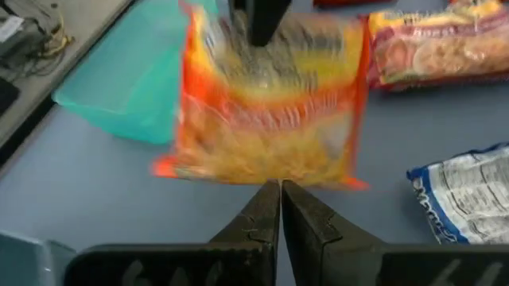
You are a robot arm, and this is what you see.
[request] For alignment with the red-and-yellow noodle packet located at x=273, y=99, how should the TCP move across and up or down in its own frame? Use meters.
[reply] 0.001 to the left / 0.030 up
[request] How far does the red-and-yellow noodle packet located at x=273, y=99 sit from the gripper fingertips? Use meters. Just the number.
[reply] 0.058
